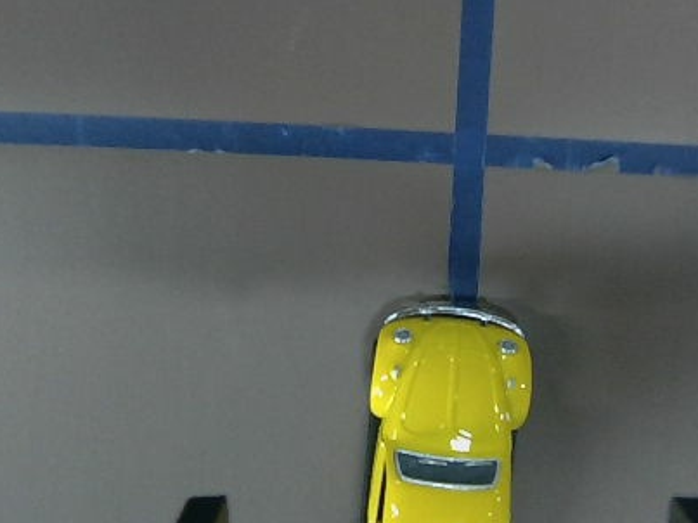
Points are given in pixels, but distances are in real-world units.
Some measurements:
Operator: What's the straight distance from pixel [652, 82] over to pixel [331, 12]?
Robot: Close to 0.097m.
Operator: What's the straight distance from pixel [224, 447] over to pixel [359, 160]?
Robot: Close to 0.103m.
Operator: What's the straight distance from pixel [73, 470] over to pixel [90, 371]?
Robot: Close to 0.035m.
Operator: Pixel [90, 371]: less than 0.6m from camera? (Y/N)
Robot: Y
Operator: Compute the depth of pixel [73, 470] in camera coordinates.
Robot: Its depth is about 0.272m.
